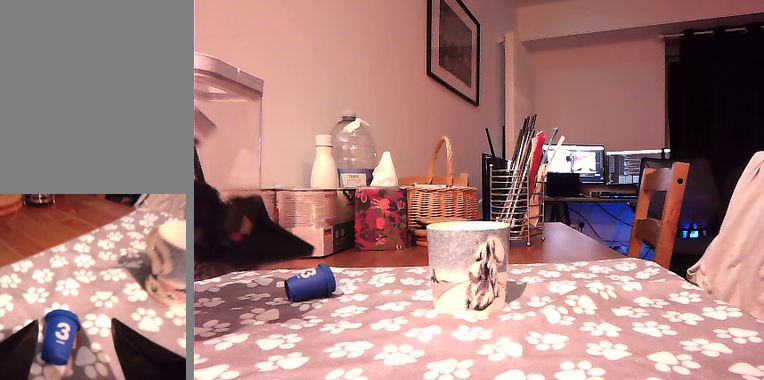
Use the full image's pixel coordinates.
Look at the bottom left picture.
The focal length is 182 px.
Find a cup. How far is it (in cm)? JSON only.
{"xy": [174, 264], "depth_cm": 19.2}
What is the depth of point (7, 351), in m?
0.086
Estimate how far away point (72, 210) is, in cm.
48.6
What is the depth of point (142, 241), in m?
0.352
